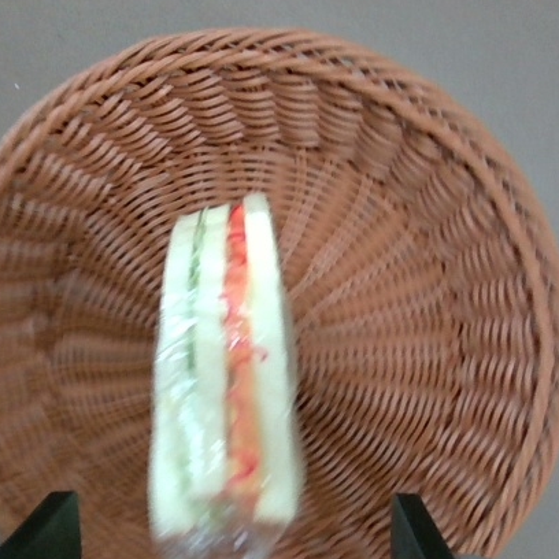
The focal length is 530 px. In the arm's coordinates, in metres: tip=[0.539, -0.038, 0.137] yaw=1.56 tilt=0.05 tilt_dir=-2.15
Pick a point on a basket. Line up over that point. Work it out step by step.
Basket: at (454, 271)
Going straight down, the gripper lands at: (243, 486)
Offset right in the picture ≈ 0.096 m
Offset up in the picture ≈ 0.066 m
Picture right, in the arm's axes = (cos(yaw), sin(yaw)) = (cos(1.56), sin(1.56)) = (0.011, 1.000)
Picture up, in the arm's axes = (-sin(yaw), cos(yaw)) = (-1.000, 0.011)
Move = offset right * picture right + offset up * picture up = 0.096 * (0.011, 1.000) + 0.066 * (-1.000, 0.011) = (-0.065, 0.097) m
Target = tip + move = (0.539, -0.038) + (-0.065, 0.097) = (0.474, 0.059) m
Distance to move = sqrt((-0.065)^2 + 0.097^2) = 0.117 m
Lined up before moving (within 0.02 m)? 0.117 >= 0.02, so no
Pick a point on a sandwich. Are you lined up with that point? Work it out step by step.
Sandwich: at (224, 426)
Going straight down, the gripper lands at: (243, 486)
Offset right in the picture ≈ -0.007 m
Offset up in the picture ≈ 0.016 m
Picture right, in the arm's axes = (cos(yaw), sin(yaw)) = (cos(1.56), sin(1.56)) = (0.011, 1.000)
Picture up, in the arm's axes = (-sin(yaw), cos(yaw)) = (-1.000, 0.011)
Move = offset right * picture right + offset up * picture up = -0.007 * (0.011, 1.000) + 0.016 * (-1.000, 0.011) = (-0.016, -0.007) m
Target = tip + move = (0.539, -0.038) + (-0.016, -0.007) = (0.523, -0.045) m
Distance to move = sqrt((-0.016)^2 + (-0.007)^2) = 0.017 m
Lined up (within 0.02 m)? 0.017 < 0.02, so yes
